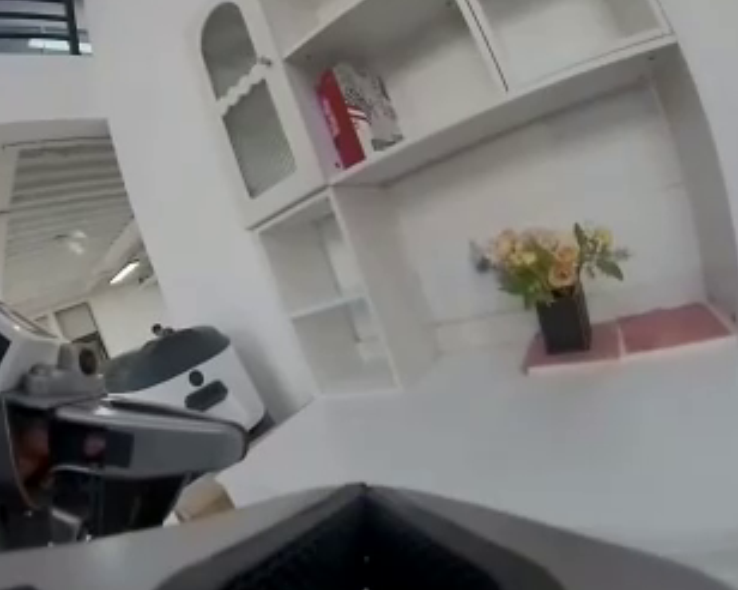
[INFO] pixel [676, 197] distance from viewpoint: 61.2 cm
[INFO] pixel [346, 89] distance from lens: 76.1 cm
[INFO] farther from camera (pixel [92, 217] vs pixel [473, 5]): Pixel [92, 217]
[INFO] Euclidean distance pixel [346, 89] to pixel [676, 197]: 75.3 cm
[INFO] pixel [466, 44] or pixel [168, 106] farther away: Pixel [168, 106]
